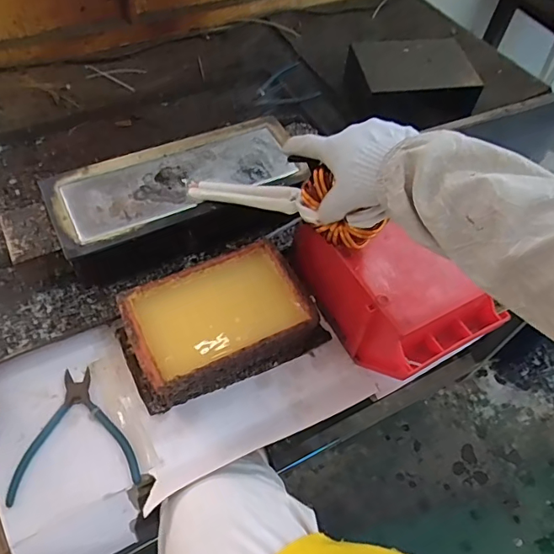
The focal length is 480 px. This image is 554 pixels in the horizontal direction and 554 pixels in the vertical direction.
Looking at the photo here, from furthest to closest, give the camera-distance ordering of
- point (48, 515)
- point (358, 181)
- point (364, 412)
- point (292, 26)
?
point (364, 412), point (292, 26), point (48, 515), point (358, 181)

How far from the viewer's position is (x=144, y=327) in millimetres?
532

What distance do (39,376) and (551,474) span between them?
139.3 centimetres

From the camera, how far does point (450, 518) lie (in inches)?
49.77

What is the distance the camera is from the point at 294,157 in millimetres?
515

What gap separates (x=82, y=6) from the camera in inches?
35.82

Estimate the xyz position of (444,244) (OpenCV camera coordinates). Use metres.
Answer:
(0.133, -0.026, 0.384)

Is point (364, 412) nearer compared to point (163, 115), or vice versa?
point (163, 115)

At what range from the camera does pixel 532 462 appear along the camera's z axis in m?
1.37

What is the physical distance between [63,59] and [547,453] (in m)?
1.58

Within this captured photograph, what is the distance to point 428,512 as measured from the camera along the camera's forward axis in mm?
1269

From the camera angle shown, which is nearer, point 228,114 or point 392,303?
point 392,303

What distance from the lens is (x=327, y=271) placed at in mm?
587

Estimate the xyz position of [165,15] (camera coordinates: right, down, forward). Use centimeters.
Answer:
(-23.3, -54.5, 100.4)

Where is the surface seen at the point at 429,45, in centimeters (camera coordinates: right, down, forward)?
(29.1, -44.2, 91.7)

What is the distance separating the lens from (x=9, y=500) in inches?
18.86

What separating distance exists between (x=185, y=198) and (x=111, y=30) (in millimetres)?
552

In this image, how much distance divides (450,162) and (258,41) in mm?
798

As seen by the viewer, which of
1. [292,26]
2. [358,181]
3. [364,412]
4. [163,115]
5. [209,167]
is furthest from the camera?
[364,412]

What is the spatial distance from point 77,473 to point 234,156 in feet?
1.44

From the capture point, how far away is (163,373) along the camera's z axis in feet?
1.65

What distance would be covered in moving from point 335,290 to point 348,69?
1.758ft
